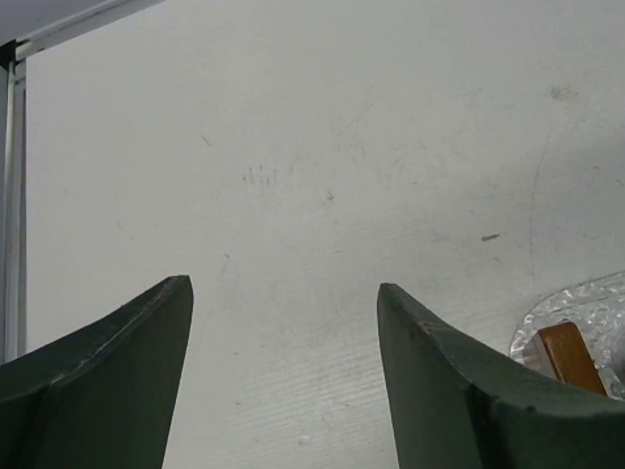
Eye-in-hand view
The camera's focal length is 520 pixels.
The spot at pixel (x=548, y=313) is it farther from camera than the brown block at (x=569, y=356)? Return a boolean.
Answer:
true
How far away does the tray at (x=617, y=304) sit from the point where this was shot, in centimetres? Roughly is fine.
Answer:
34
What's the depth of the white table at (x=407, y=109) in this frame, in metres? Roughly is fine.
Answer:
0.42
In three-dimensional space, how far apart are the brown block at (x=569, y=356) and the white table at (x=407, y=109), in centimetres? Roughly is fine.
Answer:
24
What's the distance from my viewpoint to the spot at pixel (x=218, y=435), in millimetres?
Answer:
372
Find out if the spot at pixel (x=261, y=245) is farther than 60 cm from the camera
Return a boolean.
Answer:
false
